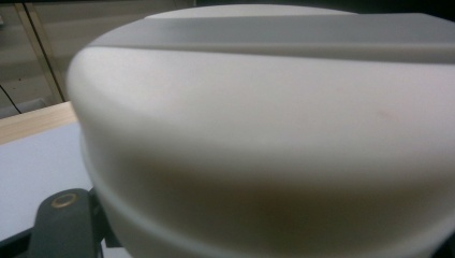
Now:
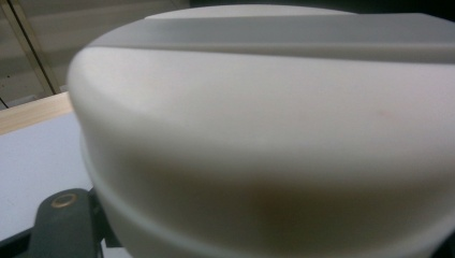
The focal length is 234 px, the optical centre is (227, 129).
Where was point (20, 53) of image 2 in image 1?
[33, 57]
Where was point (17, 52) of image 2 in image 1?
[30, 56]
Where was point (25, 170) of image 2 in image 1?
[56, 166]
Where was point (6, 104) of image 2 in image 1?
[16, 106]
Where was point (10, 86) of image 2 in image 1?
[20, 89]
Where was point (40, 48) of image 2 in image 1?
[51, 54]
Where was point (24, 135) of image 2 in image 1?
[52, 136]
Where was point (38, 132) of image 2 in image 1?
[64, 134]
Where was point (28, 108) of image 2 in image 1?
[51, 111]
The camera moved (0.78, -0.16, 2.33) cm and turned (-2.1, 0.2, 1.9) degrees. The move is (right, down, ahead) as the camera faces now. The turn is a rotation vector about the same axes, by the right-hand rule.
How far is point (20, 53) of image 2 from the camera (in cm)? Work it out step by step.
Same point in image 1: (33, 57)
Lens distortion: small
With the camera's turn undone = (33, 57) rotated by (2.1, -0.2, -1.9) degrees = (27, 54)
Shift in x = 27 - 20 = 7 px, too small to triangulate
Depth by eye ≈ 102.5 cm
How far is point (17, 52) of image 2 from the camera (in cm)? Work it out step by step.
Same point in image 1: (30, 56)
Lens distortion: small
With the camera's turn undone = (30, 56) rotated by (2.1, -0.2, -1.9) degrees = (24, 53)
Shift in x = 24 - 17 = 7 px, too small to triangulate
Depth by eye ≈ 101.6 cm
